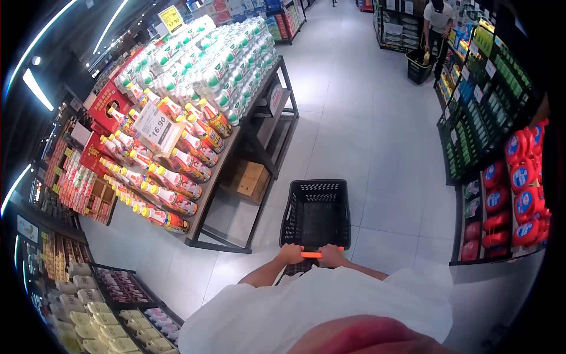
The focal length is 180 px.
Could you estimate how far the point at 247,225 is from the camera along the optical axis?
1573 millimetres

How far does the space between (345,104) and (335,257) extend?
1870mm

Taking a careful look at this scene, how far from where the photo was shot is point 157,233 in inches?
68.17

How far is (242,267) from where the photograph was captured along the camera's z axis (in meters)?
1.460

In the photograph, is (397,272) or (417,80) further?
(417,80)

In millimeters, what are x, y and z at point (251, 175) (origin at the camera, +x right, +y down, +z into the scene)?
(-215, 75, 1505)

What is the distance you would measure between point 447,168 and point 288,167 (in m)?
1.749

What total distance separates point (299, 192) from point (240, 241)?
0.713 metres

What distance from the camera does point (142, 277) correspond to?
169.5 cm

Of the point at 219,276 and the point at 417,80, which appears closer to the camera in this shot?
the point at 219,276

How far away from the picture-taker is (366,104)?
190.0cm

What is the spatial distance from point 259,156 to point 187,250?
1273mm

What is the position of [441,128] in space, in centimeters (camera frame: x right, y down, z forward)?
(192.6, -45.6, 146.5)

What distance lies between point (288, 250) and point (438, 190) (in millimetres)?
1653

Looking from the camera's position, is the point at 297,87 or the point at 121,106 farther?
the point at 297,87

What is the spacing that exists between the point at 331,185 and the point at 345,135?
82.0 cm

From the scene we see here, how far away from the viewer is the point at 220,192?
176.0 cm

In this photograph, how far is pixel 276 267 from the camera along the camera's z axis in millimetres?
560

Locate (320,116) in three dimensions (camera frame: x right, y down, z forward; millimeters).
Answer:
(495, -591, 2044)

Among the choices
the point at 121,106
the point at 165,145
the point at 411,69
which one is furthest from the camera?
the point at 411,69

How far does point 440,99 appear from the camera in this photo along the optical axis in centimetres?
162.8

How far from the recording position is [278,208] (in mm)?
1664

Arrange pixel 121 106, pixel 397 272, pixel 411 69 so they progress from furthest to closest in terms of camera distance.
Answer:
pixel 411 69, pixel 397 272, pixel 121 106
